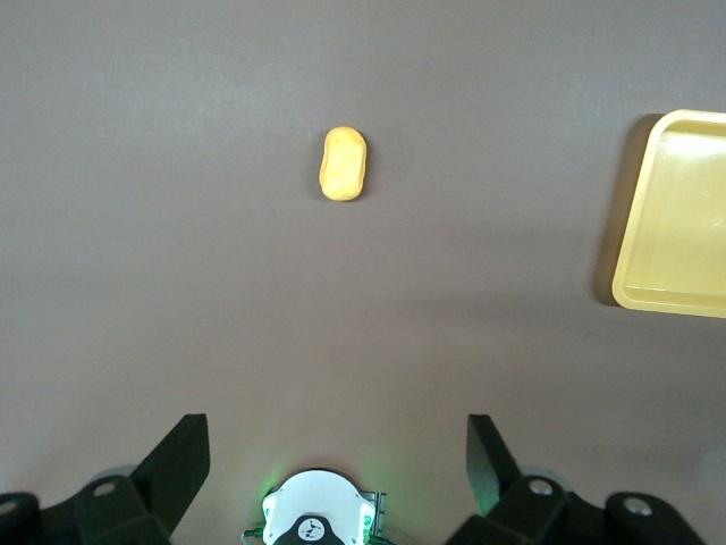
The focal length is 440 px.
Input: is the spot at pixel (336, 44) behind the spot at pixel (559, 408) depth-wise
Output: no
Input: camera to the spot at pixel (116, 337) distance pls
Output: 26.6 inches.
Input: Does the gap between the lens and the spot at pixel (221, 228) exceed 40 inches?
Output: no
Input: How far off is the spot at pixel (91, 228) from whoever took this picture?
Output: It's about 25.0 inches away.
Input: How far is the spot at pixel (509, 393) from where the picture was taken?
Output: Depth: 26.3 inches.
